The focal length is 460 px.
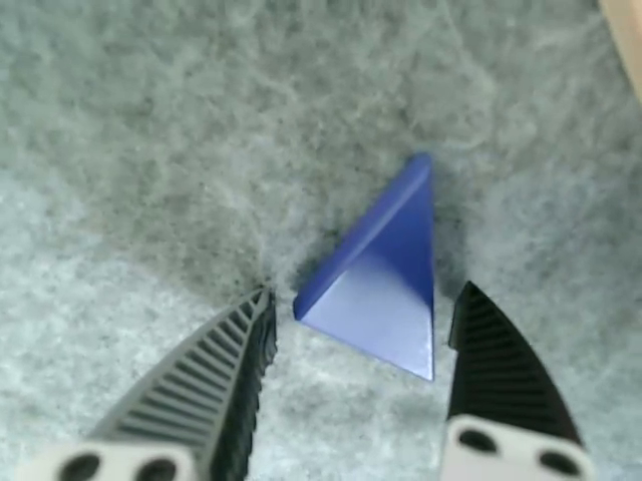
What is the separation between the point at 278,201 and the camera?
0.114 meters

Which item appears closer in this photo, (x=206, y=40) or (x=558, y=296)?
(x=206, y=40)

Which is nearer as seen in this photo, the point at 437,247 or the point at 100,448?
the point at 100,448

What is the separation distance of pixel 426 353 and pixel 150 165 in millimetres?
87

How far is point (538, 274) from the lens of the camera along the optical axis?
0.134 m

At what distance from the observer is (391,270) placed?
116mm

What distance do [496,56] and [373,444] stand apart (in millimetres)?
127

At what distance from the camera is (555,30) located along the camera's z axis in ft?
0.330

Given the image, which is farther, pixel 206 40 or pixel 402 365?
pixel 402 365

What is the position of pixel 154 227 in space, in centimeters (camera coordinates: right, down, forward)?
(-3.9, -0.2, 11.3)

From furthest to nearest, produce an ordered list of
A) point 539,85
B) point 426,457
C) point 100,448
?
1. point 426,457
2. point 539,85
3. point 100,448

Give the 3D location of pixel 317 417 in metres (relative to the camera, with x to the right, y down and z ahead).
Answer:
(0.002, 0.058, 0.148)

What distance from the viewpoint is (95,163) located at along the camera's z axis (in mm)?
102

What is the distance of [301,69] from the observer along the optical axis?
98mm

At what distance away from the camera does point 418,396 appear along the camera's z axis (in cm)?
14.9

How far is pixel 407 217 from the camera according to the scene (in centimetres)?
11.0

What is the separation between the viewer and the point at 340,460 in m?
0.160

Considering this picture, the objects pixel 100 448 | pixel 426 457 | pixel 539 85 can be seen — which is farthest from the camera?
pixel 426 457

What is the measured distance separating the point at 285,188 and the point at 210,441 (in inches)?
2.32

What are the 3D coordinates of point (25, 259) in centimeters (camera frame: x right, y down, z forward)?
(-7.0, 0.5, 11.2)

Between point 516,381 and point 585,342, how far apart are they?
0.078m

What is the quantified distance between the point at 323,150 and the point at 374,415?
9.2 centimetres
